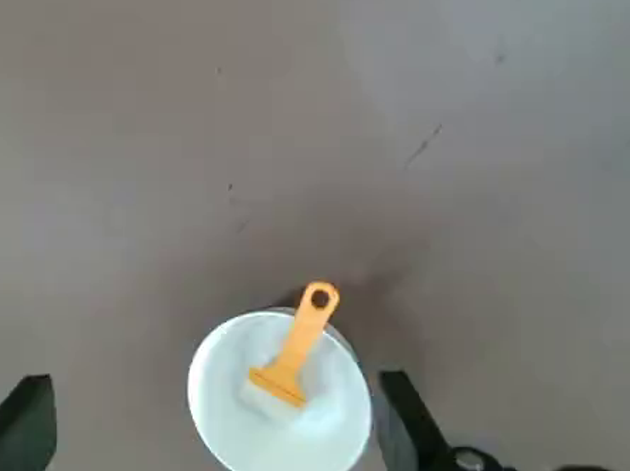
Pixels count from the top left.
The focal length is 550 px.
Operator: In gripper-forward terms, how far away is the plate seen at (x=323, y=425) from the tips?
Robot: approx. 19.6 cm
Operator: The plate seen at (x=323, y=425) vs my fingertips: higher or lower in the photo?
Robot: lower
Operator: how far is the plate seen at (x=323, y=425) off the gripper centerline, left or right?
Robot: right by 5.6 cm
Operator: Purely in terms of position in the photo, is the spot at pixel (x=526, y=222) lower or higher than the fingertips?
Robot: higher
